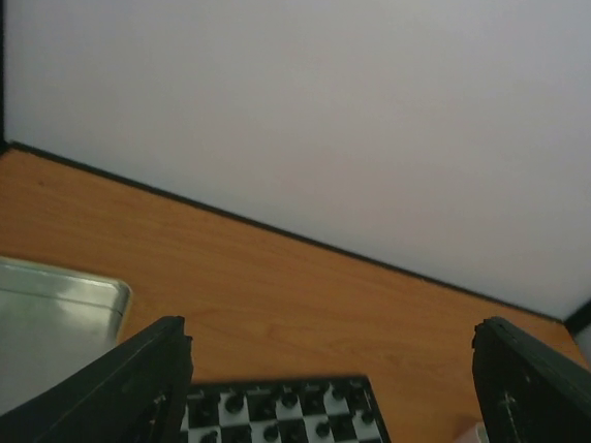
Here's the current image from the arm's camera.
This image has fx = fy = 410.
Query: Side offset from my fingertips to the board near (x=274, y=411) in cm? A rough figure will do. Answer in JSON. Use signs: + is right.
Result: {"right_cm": -6}
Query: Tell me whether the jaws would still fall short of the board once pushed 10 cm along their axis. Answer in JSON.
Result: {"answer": true}
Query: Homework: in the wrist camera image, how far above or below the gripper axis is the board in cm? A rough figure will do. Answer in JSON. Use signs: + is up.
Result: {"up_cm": -33}
